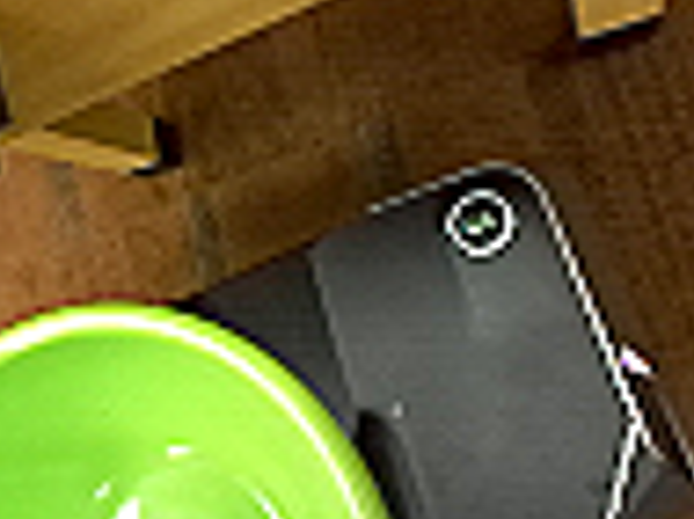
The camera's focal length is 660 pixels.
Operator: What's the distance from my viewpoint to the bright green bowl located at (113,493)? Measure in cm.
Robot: Approx. 16.8 centimeters
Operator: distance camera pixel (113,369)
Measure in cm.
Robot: Approx. 15.8 centimeters
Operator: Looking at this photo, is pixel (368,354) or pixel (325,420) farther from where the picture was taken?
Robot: Pixel (368,354)
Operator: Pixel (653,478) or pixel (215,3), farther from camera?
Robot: Pixel (653,478)
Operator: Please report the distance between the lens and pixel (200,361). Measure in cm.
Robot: Approx. 15.7 centimeters
